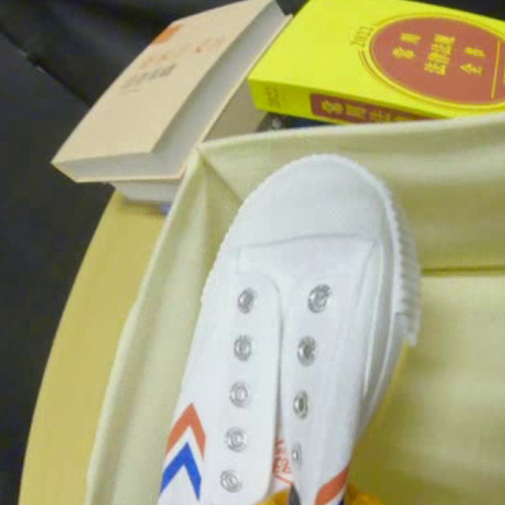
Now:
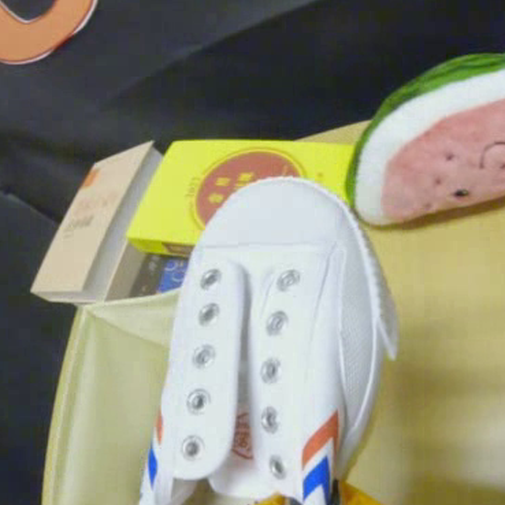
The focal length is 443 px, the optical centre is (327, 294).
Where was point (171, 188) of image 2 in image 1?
[324, 34]
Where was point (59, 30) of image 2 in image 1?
out of view
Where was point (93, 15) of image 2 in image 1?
out of view
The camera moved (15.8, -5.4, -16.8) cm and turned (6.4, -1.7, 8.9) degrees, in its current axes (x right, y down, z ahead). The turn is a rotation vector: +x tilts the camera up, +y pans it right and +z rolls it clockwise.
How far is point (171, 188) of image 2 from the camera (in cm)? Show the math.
Same point in image 1: (324, 34)
Lens distortion: too large to triangulate
Depth by eye ≈ 47.9 cm
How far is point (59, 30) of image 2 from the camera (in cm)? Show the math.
Same point in image 1: out of view, so can't triangulate
Depth by eye ≈ 45.8 cm
